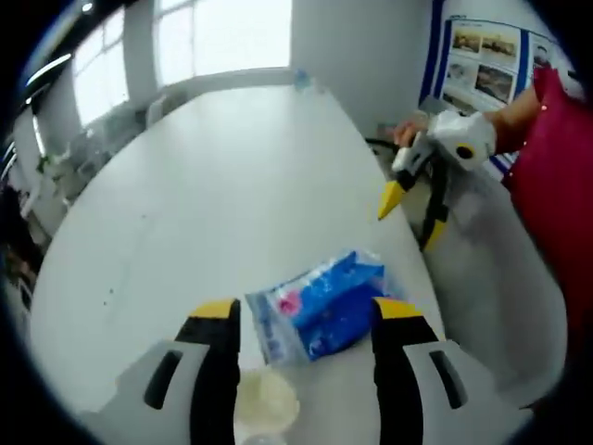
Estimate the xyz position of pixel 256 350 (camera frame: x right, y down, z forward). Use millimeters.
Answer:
(-62, 173, 208)

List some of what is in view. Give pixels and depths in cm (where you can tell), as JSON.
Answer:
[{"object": "pale paper cup", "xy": [266, 402]}, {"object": "white table", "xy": [213, 184], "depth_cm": 43.8}, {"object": "blue packet", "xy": [321, 302], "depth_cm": 20.6}]

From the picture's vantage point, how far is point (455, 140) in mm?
165

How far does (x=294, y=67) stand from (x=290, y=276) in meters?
2.19

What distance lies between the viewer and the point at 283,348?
206 mm

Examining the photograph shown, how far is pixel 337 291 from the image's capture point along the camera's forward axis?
0.21 metres

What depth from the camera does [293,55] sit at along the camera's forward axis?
156.3cm

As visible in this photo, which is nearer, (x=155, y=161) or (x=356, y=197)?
(x=356, y=197)

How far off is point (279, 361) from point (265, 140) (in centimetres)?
61.0

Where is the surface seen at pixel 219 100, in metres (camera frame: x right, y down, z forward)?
(-0.606, -0.833, 1.128)

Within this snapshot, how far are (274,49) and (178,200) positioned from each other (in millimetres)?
2126

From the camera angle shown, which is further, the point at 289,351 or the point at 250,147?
the point at 250,147

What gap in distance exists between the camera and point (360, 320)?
0.21 m

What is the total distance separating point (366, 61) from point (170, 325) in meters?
2.44

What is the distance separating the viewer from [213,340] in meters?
0.06

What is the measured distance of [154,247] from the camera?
11.91 inches

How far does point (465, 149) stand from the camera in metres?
0.16

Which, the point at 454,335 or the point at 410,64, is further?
the point at 410,64
